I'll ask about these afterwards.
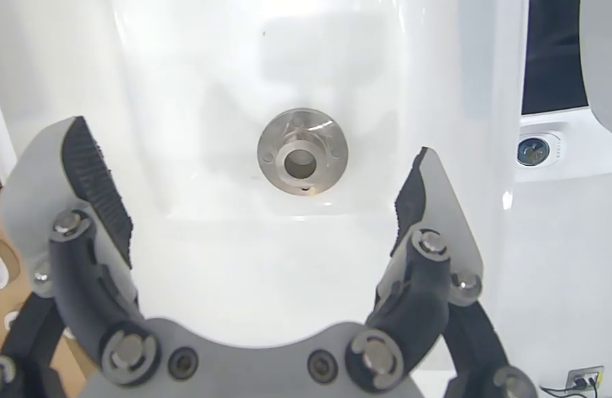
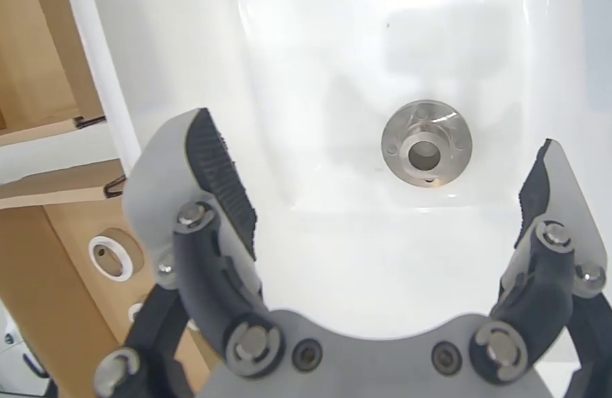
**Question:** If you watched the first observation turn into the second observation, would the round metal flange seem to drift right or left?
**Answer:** right

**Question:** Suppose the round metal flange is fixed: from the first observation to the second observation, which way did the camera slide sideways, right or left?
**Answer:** left

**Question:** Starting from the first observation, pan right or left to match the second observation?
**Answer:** left

